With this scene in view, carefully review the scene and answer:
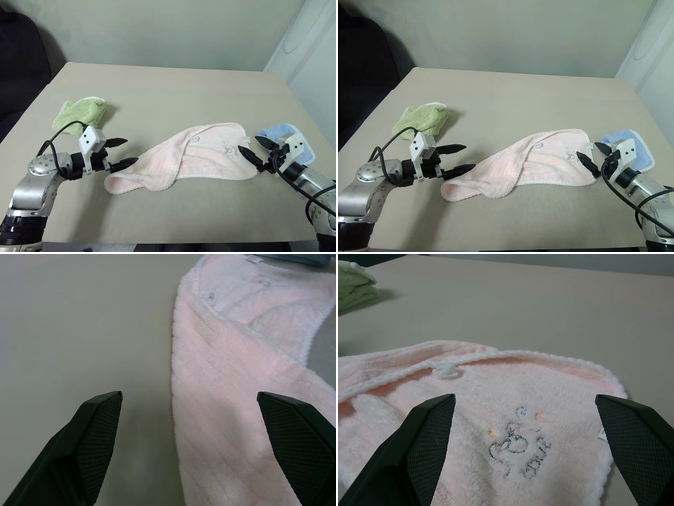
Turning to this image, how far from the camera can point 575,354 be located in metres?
0.260

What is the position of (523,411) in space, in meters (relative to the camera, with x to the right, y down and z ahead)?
(0.020, 0.031, 0.202)

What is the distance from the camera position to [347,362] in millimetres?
254

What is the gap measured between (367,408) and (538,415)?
0.560 ft

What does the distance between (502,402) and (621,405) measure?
0.137 meters

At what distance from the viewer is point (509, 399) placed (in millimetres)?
213

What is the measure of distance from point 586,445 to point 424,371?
0.641 ft

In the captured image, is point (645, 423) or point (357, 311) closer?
point (645, 423)

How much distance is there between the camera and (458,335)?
31.4cm

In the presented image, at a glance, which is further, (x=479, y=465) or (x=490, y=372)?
(x=490, y=372)

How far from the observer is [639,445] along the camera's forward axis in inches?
2.79

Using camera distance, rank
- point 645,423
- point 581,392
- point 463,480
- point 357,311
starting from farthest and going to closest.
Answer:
1. point 357,311
2. point 581,392
3. point 463,480
4. point 645,423

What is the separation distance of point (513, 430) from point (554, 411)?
0.144 ft

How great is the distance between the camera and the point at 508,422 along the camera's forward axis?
0.193 metres

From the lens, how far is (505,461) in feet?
0.545

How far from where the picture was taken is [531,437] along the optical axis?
0.181 meters

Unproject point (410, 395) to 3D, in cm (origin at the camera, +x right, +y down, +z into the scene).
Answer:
(-9.9, 1.7, 22.1)

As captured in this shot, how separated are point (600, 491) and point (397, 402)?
0.200 m

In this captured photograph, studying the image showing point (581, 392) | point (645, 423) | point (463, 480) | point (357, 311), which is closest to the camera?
point (645, 423)

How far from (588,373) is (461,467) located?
0.163 meters

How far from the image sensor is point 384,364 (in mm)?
253

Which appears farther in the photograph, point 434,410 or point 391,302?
point 391,302

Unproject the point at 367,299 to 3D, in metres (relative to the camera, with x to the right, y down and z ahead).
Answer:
(-0.302, -0.179, 0.456)
